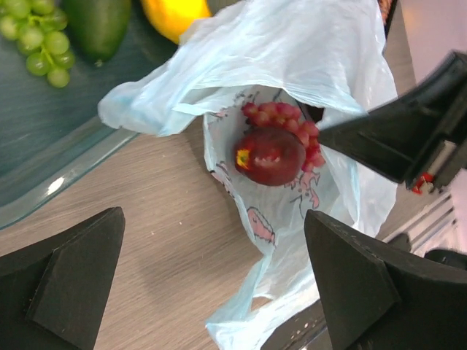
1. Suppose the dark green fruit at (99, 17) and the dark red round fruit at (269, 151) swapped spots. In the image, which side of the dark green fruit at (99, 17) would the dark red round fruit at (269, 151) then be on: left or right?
Left.
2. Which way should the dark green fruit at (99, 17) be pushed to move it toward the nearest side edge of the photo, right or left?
Left.
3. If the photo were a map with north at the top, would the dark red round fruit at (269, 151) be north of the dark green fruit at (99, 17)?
No.
